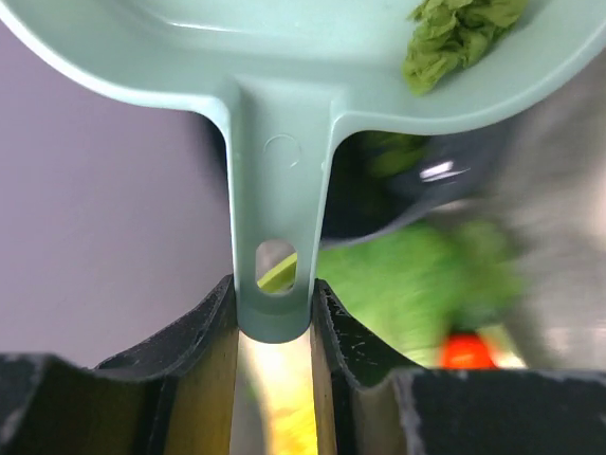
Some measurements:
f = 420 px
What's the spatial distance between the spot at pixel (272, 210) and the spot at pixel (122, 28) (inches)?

2.5 in

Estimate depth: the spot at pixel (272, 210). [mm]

118 mm

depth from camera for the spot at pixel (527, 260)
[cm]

39.6 cm

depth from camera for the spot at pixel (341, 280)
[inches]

12.9 in

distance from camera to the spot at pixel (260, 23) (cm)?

11.2 cm

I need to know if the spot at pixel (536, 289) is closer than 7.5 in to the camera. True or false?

False

